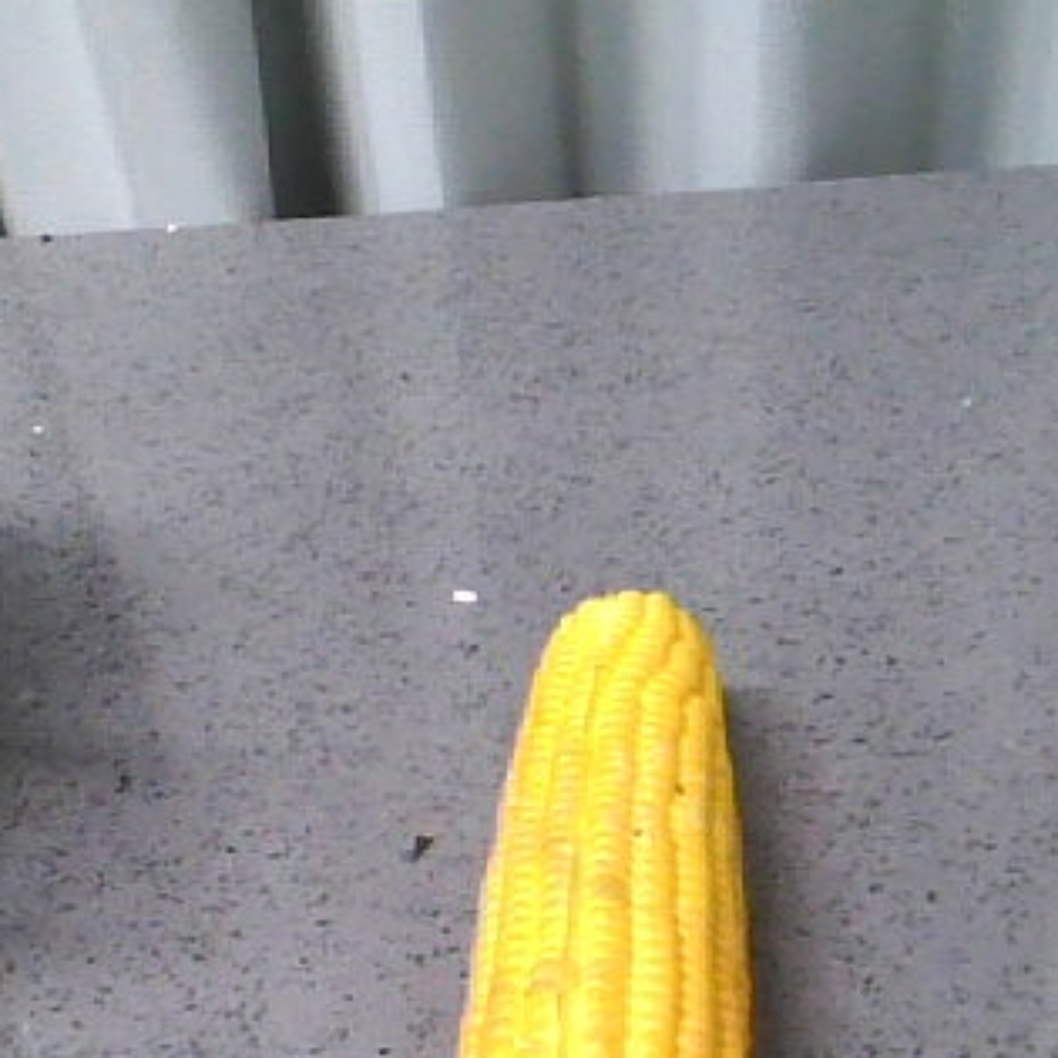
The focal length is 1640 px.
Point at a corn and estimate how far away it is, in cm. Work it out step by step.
Pixel: (606, 1022)
Opposite edges: (478, 928), (743, 928)
Size in the image = 743 - 478 = 265 px
True size ≈ 4.9 cm
Depth = focal length · true size / size in the image = 1640 · 4.9 / 265 = 30.3 cm
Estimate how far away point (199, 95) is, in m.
0.64
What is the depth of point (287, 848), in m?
0.39
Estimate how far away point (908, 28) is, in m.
0.62
